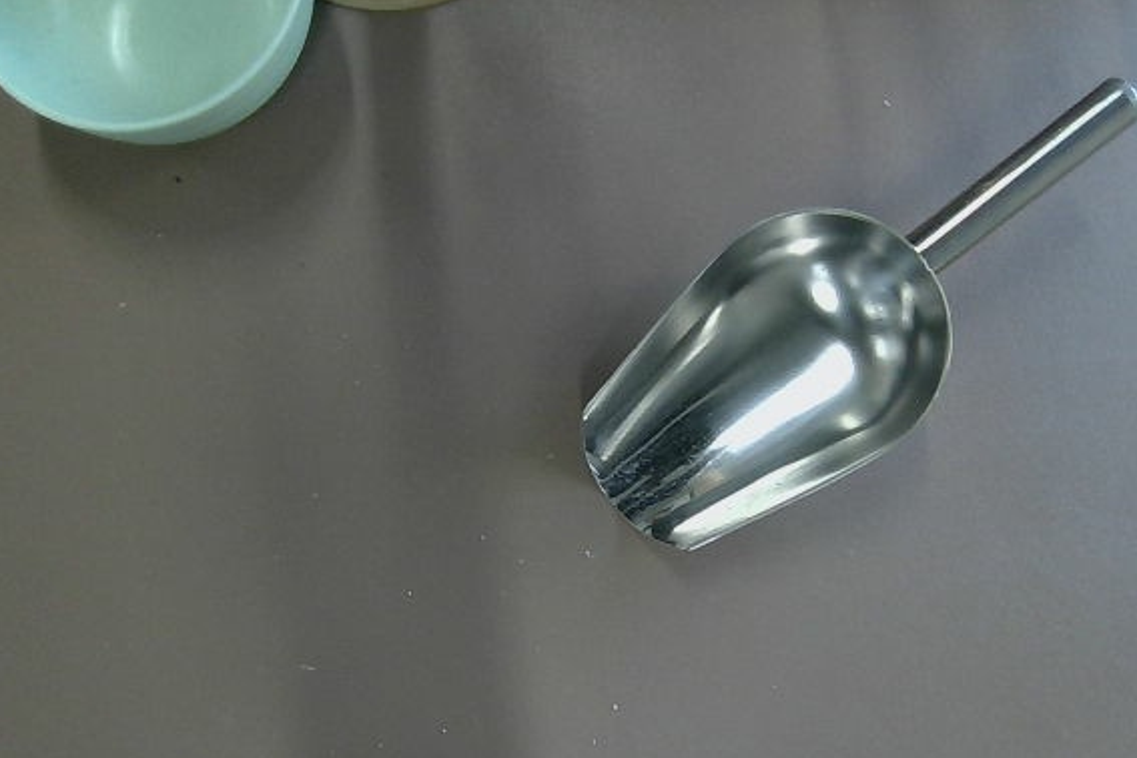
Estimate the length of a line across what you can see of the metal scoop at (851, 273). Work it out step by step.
True span ≈ 8.2 cm
Opposite edges: (790, 212), (946, 368)
Apparent span = sqrt((946 - 790)^2 + (368 - 212)^2) = 221 px
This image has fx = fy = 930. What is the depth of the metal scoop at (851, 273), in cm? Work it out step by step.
Depth = focal length * true span / apparent span = 930 * 8.2 / 221 = 34.5 cm
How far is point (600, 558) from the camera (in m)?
0.38
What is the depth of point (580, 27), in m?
0.39
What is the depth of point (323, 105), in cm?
39.5
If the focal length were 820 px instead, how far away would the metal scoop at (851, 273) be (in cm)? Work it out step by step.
Depth = focal length * true span / apparent span = 820 * 8.2 / 221 = 30.4 cm
